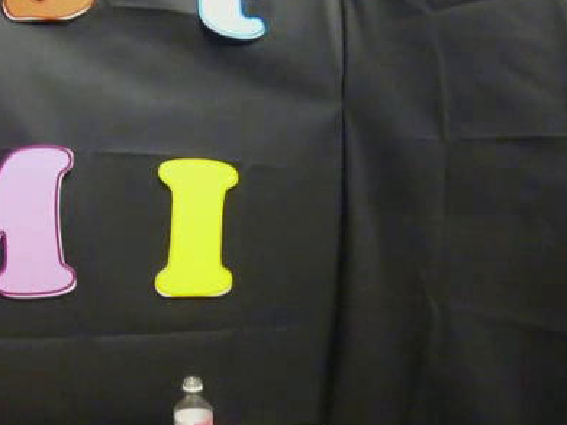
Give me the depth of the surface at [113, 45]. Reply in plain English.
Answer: Maybe 88.4 centimeters.
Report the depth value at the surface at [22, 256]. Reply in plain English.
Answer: 71.9 centimeters or so.
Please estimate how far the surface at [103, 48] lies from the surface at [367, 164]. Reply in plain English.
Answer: I'd say 66.1 centimeters.
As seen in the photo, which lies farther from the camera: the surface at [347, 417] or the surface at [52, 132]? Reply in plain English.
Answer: I think the surface at [347, 417].
